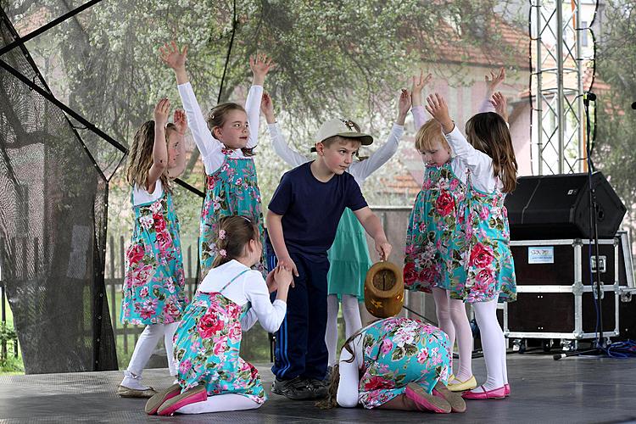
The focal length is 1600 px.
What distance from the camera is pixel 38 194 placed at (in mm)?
7978

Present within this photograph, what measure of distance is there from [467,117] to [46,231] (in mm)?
11760

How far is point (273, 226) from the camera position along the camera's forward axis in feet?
19.6

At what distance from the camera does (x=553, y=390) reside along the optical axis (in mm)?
6232

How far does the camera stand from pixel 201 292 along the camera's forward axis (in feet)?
17.9

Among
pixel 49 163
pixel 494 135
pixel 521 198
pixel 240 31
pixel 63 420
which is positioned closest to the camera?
pixel 63 420

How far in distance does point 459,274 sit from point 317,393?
827 millimetres

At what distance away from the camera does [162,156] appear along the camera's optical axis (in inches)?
249

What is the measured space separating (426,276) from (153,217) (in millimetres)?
1171

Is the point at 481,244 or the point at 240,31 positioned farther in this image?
the point at 240,31

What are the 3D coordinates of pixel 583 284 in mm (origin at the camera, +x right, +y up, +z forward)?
(1561, -426, 9385)

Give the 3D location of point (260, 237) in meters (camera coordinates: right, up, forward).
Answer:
(-0.22, -0.10, 6.12)

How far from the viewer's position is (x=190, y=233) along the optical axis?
1509cm

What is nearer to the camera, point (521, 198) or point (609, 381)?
point (609, 381)

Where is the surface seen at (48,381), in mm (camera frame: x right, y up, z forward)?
(-1230, -773, 7301)

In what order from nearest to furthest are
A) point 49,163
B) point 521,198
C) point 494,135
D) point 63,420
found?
1. point 63,420
2. point 494,135
3. point 49,163
4. point 521,198

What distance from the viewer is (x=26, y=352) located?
7.91 metres

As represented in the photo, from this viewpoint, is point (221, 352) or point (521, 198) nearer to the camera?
point (221, 352)

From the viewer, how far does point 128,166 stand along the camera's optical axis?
6567mm

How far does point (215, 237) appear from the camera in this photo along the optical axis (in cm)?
653

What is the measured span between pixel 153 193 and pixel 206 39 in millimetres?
8058

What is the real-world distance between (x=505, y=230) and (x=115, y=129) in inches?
143

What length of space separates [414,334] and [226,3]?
10425 millimetres
